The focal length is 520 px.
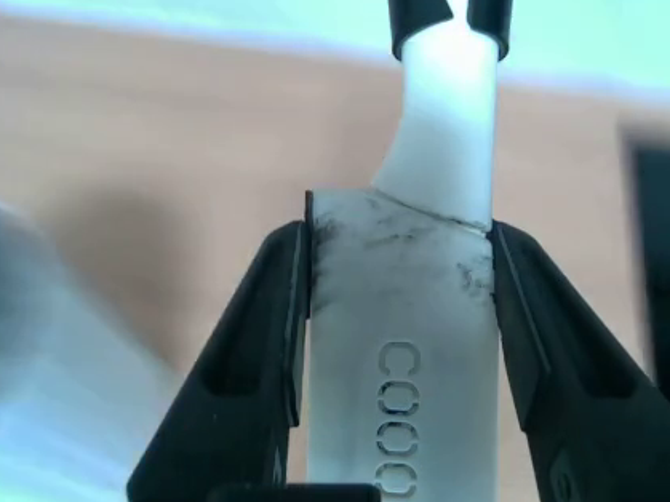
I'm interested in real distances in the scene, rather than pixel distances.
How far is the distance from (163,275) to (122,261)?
1.75 inches

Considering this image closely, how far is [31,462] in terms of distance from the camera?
0.721ft

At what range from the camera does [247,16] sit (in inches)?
23.13

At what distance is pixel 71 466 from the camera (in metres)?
0.245

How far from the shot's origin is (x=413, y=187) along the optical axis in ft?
0.461

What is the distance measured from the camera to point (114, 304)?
44.9 cm

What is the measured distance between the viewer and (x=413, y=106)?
0.467 ft

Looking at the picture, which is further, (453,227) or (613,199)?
(613,199)

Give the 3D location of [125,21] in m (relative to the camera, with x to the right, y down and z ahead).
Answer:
(-0.256, -0.281, 0.649)

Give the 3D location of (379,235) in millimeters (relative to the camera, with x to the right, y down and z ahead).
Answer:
(12, -4, 138)

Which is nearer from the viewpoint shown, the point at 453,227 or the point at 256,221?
the point at 453,227

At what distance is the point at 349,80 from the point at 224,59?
163 millimetres

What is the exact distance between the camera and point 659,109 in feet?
1.734

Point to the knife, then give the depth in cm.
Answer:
(403, 397), 12.6 cm

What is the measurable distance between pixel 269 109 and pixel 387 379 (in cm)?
51.1

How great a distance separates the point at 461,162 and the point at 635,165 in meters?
0.460

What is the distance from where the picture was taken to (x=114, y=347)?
0.290 meters

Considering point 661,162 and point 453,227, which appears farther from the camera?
point 661,162
